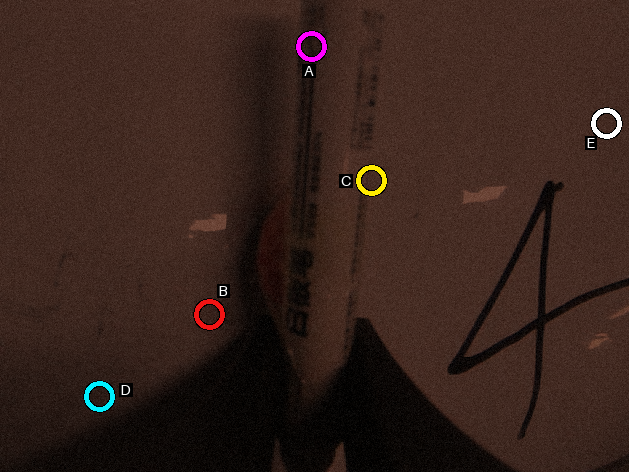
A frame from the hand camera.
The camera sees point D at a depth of 10.2 centimetres.
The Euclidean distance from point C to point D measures 7.9 centimetres.
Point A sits 9.8 centimetres from the camera.
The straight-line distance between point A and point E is 11.4 centimetres.
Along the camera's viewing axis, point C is 12.4 centimetres out.
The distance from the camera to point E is 16.0 centimetres.
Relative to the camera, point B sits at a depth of 11.0 centimetres.
